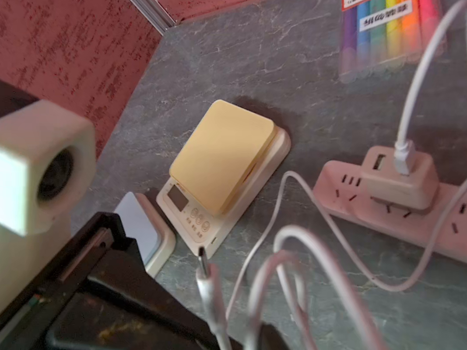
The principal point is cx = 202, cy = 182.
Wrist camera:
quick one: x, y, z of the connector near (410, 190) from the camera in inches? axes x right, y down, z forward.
[5.5, 0.3, 7.8]

